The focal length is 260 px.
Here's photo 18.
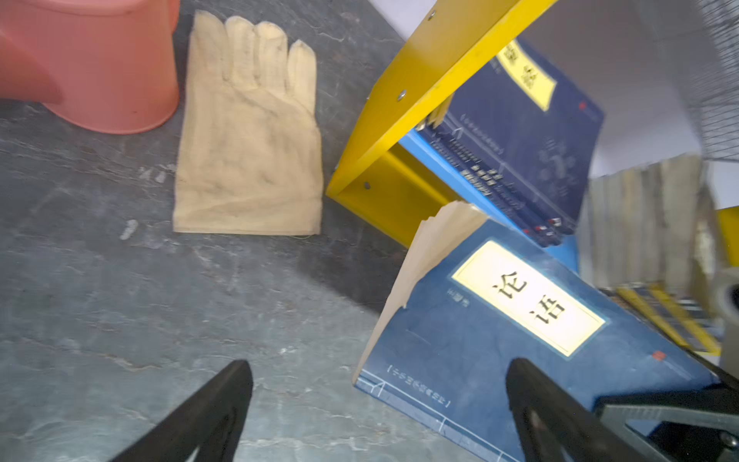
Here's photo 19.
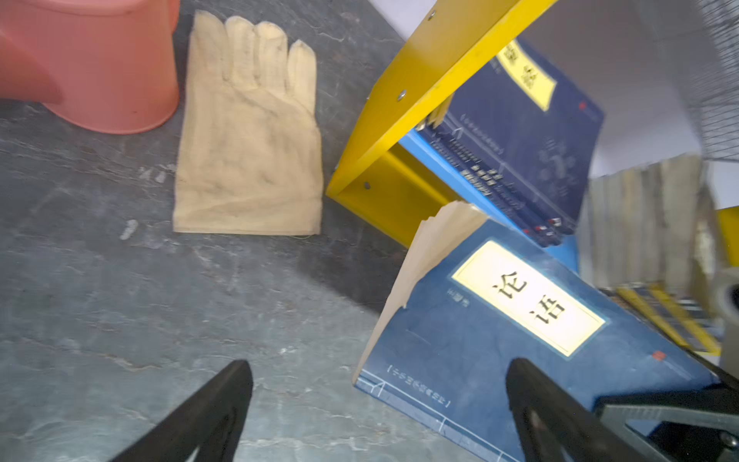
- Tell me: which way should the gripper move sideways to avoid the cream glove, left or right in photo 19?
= right
